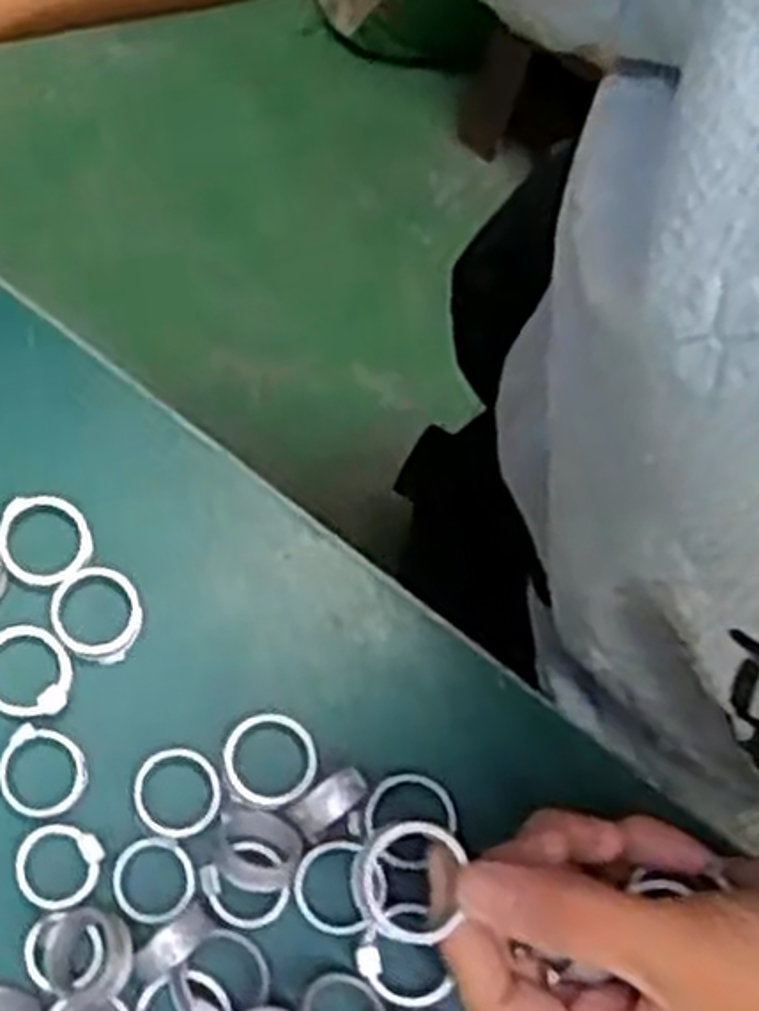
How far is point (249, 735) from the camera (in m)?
0.385
